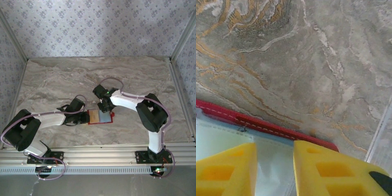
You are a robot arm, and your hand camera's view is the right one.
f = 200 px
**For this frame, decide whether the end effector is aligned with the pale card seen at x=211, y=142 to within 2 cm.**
No.

